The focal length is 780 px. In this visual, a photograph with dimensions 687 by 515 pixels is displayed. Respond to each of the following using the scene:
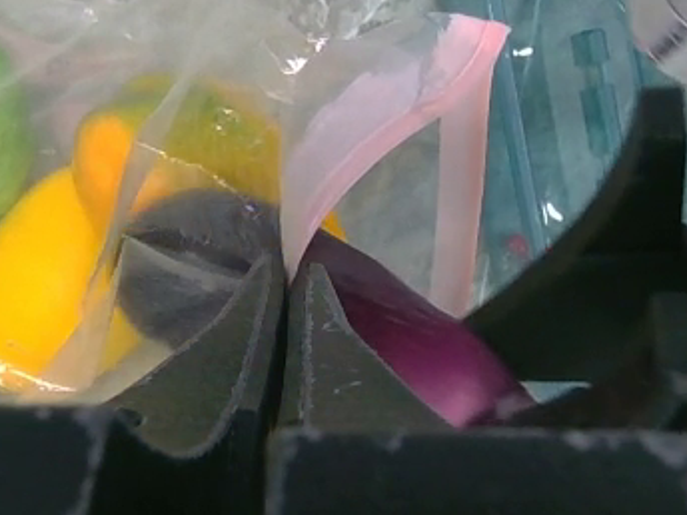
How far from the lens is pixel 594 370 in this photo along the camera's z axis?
0.767 ft

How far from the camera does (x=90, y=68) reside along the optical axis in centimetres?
31.0

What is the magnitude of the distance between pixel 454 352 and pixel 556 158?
267 mm

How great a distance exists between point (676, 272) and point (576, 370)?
45 millimetres

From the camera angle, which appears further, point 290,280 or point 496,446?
point 290,280

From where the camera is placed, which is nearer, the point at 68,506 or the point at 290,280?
the point at 68,506

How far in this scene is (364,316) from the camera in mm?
183

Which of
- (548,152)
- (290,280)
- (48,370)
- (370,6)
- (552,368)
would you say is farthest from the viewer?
(548,152)

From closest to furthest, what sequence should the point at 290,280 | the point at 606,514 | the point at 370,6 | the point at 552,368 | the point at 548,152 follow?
the point at 606,514 → the point at 290,280 → the point at 552,368 → the point at 370,6 → the point at 548,152

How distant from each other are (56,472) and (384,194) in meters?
0.359

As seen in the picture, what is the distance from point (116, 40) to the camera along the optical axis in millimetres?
317

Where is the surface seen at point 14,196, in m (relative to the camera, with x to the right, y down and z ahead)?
(-0.113, -0.021, 0.265)

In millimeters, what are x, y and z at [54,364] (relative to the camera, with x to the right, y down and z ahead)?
(-95, 35, 259)

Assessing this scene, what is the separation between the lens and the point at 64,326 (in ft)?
0.840

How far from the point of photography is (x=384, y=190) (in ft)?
1.272

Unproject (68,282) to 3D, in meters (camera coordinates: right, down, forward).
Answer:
(-0.089, 0.008, 0.254)

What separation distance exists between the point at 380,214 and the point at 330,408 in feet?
1.014

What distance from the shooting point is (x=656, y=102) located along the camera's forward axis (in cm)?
18.5

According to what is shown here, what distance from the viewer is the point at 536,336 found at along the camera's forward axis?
22.7 cm

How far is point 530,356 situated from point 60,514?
0.212 m

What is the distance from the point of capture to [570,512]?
32 millimetres

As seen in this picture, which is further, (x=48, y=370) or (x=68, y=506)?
(x=48, y=370)

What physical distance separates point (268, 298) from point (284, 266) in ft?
0.059
